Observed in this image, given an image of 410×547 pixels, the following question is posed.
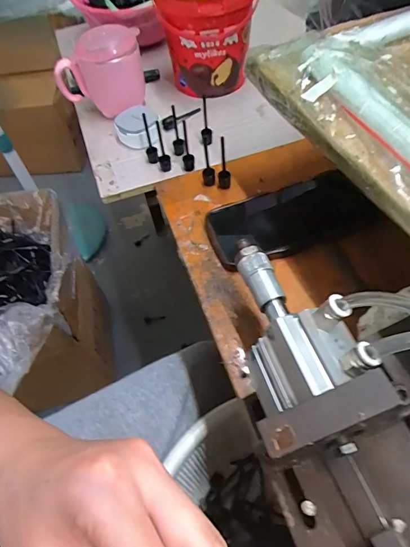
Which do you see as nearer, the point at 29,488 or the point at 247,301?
the point at 29,488

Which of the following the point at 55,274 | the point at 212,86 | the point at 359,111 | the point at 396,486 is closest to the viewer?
the point at 396,486

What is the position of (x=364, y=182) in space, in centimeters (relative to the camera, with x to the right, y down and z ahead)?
(10.3, -5.8, 24.6)

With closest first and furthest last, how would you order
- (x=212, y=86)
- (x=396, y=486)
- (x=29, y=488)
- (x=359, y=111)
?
(x=29, y=488)
(x=396, y=486)
(x=359, y=111)
(x=212, y=86)

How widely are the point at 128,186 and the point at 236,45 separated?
0.758 feet

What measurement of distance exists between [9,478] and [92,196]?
1368 millimetres

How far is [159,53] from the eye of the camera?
0.626 m

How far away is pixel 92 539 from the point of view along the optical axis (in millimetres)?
136

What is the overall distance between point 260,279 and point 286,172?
0.205 metres

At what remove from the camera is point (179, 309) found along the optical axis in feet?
3.857

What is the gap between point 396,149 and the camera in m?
0.236

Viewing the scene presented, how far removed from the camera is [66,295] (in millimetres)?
704

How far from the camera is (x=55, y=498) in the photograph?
145 millimetres

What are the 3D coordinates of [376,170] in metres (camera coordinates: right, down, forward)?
(0.108, -0.065, 0.241)

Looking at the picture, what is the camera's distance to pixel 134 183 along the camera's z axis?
0.451m

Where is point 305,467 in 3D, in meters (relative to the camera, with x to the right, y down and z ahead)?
(0.065, 0.125, 0.247)

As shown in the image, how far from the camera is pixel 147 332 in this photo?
3.822 feet

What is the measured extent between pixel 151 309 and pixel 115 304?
125 mm

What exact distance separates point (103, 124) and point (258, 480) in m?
0.522

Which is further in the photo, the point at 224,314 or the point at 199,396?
the point at 199,396

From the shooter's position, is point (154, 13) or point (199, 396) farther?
point (154, 13)

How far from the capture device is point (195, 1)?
44.0 cm

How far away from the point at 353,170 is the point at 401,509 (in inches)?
8.14
